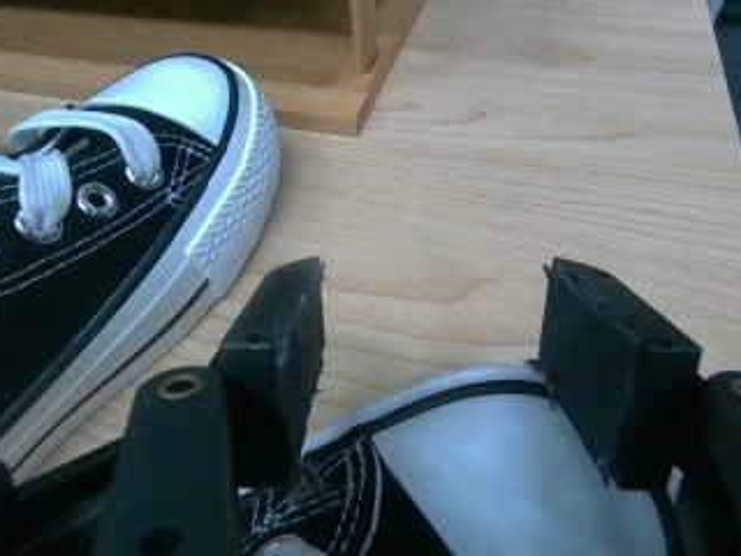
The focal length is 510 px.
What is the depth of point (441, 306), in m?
0.166
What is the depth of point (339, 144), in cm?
22.1
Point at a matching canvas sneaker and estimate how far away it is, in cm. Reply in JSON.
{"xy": [75, 242], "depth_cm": 12.5}
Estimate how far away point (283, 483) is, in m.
0.079
